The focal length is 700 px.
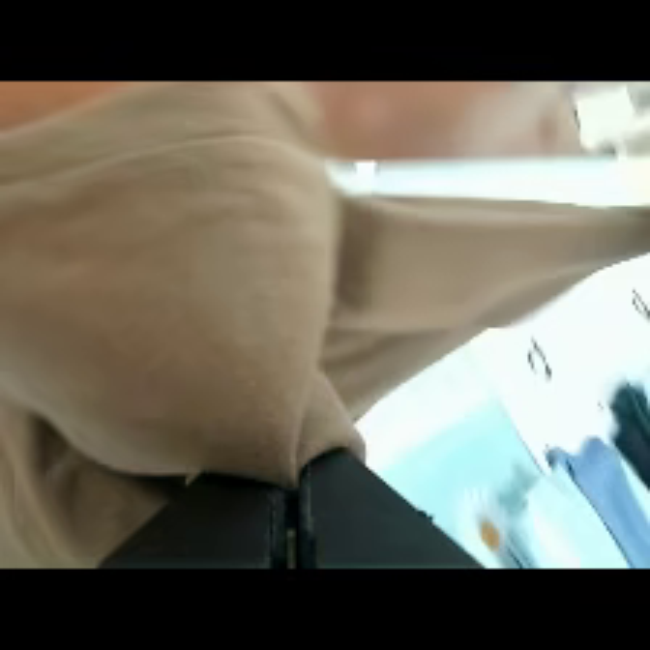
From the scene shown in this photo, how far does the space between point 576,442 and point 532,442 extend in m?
0.12

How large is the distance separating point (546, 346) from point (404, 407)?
0.41 m

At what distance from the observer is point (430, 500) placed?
2.630 ft

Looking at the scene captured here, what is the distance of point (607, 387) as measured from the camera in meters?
1.21

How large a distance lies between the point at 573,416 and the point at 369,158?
511 millimetres

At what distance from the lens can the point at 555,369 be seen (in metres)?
1.12

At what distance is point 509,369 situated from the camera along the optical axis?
103.9 cm

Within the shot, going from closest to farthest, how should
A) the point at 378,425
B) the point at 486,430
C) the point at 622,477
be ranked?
the point at 378,425
the point at 486,430
the point at 622,477

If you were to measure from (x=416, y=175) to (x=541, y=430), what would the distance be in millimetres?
436

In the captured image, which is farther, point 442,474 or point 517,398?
point 517,398

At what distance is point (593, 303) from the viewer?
52.61 inches

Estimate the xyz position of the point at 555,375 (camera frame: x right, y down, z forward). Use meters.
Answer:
(0.405, 0.064, 1.116)

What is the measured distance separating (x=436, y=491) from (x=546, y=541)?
153mm

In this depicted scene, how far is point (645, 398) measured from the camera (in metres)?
1.24

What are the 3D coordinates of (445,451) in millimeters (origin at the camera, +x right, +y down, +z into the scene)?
(175, 142, 858)

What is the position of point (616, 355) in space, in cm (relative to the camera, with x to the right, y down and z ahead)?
(58.3, 3.6, 129.3)

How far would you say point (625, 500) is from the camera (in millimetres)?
1051

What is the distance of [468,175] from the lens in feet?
3.96

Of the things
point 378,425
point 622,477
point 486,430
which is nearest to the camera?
point 378,425

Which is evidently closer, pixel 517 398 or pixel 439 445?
pixel 439 445

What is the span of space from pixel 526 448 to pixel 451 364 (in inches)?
6.35

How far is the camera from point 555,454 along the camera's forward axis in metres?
1.01

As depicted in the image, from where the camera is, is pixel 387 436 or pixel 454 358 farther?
pixel 454 358
